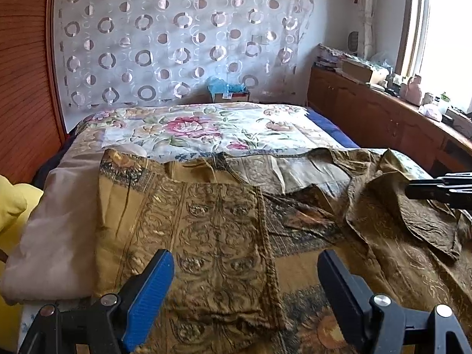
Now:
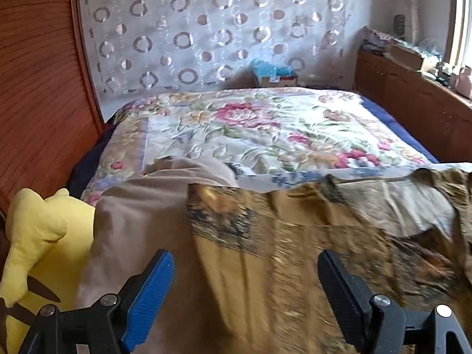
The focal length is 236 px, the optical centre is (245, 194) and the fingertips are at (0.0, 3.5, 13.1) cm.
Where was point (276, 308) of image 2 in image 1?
[144, 224]
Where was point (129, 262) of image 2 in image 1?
[61, 199]
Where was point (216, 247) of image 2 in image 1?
[112, 183]
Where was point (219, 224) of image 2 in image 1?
[118, 172]
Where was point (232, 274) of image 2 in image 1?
[118, 199]
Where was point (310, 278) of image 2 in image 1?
[182, 214]
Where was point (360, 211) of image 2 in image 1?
[242, 176]
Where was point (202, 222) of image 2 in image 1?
[107, 169]
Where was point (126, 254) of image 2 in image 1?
[60, 195]
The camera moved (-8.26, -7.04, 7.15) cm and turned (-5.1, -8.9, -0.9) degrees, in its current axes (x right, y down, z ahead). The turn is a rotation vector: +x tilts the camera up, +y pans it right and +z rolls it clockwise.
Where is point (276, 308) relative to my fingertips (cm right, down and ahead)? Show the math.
Match in image 1: (144, 224)
Lens distortion: too large to triangulate
Depth: about 14.8 cm
Right of the camera: about 2.2 cm
Down from the camera: about 7.9 cm
From the fingertips = (right, down, depth) - fingertips = (2.2, 7.9, 14.8) - (0.0, 3.5, 13.1) = (2.2, 4.4, 1.7) cm
Would the fingertips close on that exact spot? no
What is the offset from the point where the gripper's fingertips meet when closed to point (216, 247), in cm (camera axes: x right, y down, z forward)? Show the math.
Match in image 1: (112, 183)
Lens distortion: noticeable, but triangulation still works here
Without the rotation = (112, 183) rotated by (5.1, 8.9, 0.9) degrees = (156, 162)
Shift in y = 162 - 247 = -85 px
Pixels from centre = 162 - 194 = -32 px
Depth = (focal length * move down - pixels from centre * move ahead) / shift = (236 * (-7.04) - (-32) * 7.15) / (-85) = (-1661.44 - (-228.8)) / (-85) = -1432.64 / (-85) = 16.9 cm
Right of the camera = (x - centre x) * depth / focal length = (216 - 245) * 16.9 / 236 = -2.1 cm
Down from the camera = (y - centre y) * depth / focal length = (247 - 194) * 16.9 / 236 = 3.8 cm
From the fingertips = (right, down, depth) - fingertips = (-2.1, 3.8, 16.9) - (0.0, 3.5, 13.1) = (-2.1, 0.3, 3.8) cm
Would the fingertips close on that exact spot? no
